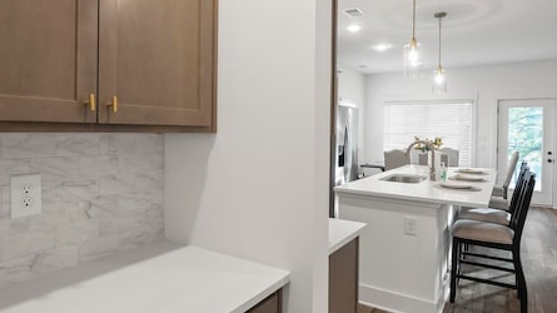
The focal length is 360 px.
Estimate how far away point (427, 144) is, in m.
3.623
